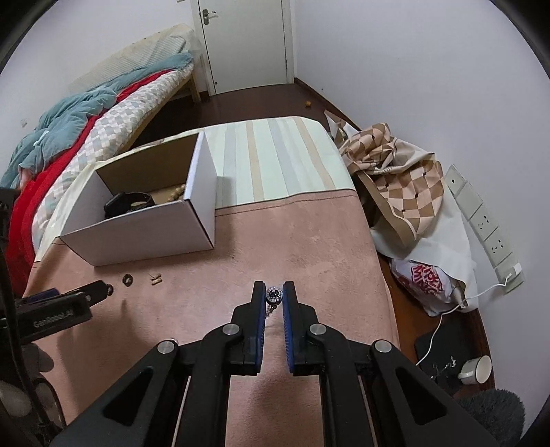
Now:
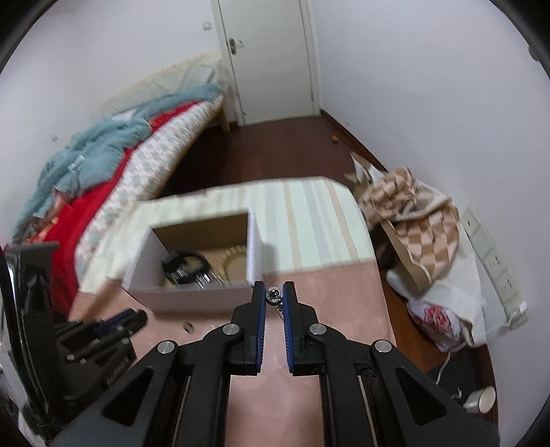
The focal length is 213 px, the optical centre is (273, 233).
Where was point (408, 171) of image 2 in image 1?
[386, 126]
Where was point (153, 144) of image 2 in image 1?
[118, 110]
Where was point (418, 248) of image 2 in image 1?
[400, 202]
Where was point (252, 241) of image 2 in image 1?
[196, 160]
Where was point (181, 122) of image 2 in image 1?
[148, 89]
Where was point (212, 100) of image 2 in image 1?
[182, 68]
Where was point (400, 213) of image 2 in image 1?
[379, 168]
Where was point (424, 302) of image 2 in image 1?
[409, 260]
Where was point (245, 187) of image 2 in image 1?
[206, 128]
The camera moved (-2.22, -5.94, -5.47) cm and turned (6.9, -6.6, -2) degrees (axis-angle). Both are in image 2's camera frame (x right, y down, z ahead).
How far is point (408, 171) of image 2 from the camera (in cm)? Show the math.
In image 1: (386, 126)
Lens distortion: too large to triangulate
Depth by eye: about 63.3 cm
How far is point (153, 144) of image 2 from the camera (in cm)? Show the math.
In image 1: (118, 110)
Lens distortion: too large to triangulate
Depth by eye: about 76.2 cm
